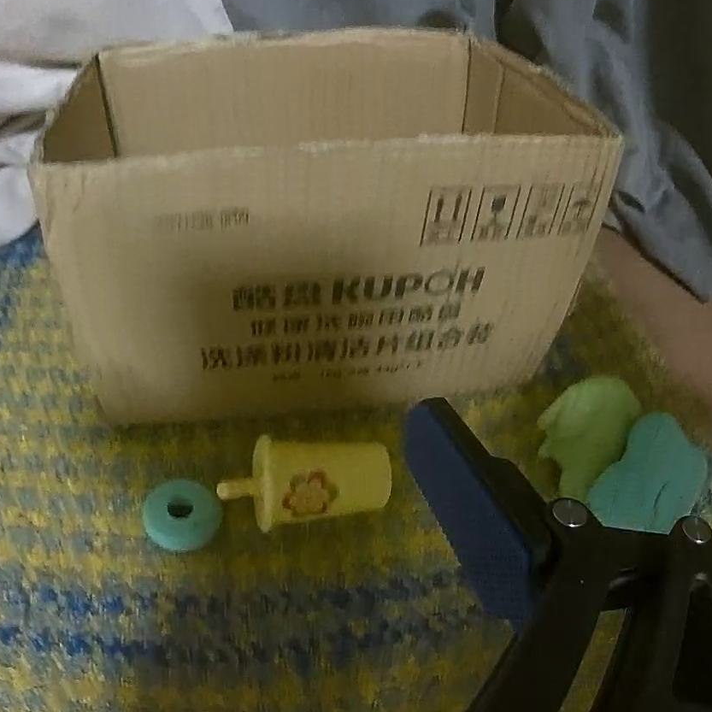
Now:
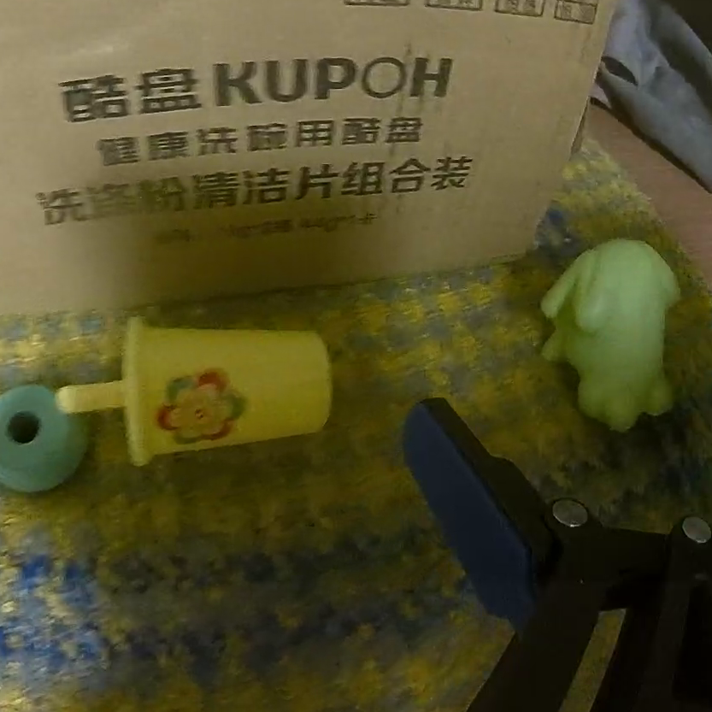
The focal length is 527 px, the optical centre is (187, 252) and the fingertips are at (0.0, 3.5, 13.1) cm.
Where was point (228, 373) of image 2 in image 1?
[327, 472]
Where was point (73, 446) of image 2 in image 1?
[214, 520]
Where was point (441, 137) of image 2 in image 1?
[473, 314]
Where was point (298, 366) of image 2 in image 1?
[372, 467]
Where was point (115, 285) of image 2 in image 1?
[239, 405]
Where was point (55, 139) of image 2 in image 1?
[221, 318]
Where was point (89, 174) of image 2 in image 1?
[240, 340]
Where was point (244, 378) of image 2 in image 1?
[337, 475]
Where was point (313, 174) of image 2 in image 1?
[387, 340]
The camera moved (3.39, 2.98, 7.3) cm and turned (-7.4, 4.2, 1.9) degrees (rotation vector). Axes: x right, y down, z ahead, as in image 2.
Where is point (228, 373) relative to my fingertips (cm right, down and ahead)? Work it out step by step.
In image 1: (327, 472)
Lens distortion: too large to triangulate
Depth by eye ≈ 13.7 cm
Right of the camera = (x - centre x) × depth / focal length = (228 - 187) × 13.7 / 527 = 1.1 cm
Down from the camera = (y - centre y) × depth / focal length = (373 - 252) × 13.7 / 527 = 3.1 cm
From the fingertips = (right, down, depth) - fingertips = (1.1, 3.1, 13.7) - (0.0, 3.5, 13.1) = (1.1, -0.4, 0.6) cm
Would the fingertips close on that exact spot? maybe
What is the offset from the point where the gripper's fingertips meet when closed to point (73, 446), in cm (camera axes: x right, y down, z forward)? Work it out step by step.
In image 1: (214, 520)
Lens distortion: too large to triangulate
Depth by eye ≈ 14.8 cm
Right of the camera ≈ -3.4 cm
Down from the camera ≈ 5.8 cm
From the fingertips = (right, down, depth) - fingertips = (-3.4, 5.8, 14.8) - (0.0, 3.5, 13.1) = (-3.4, 2.3, 1.7) cm
Would the fingertips close on that exact spot? no
